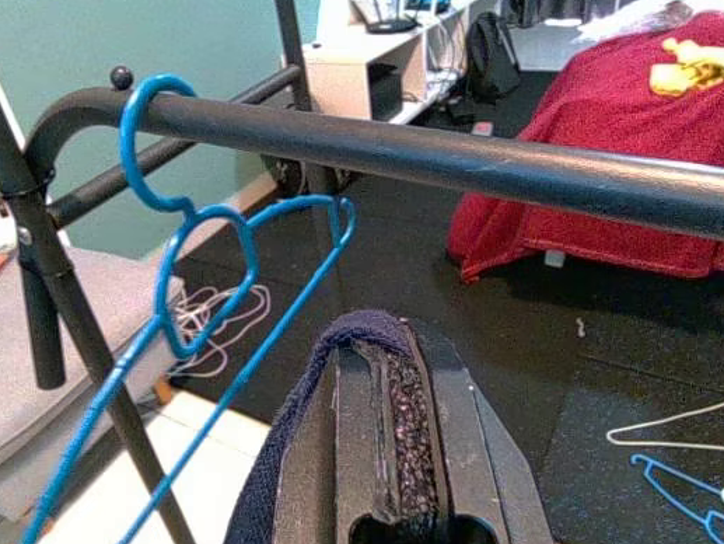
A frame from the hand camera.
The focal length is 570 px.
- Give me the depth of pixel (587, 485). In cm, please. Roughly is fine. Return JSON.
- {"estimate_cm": 104}
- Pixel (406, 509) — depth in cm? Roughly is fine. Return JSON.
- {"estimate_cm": 7}
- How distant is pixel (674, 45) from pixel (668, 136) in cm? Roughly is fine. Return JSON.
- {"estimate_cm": 32}
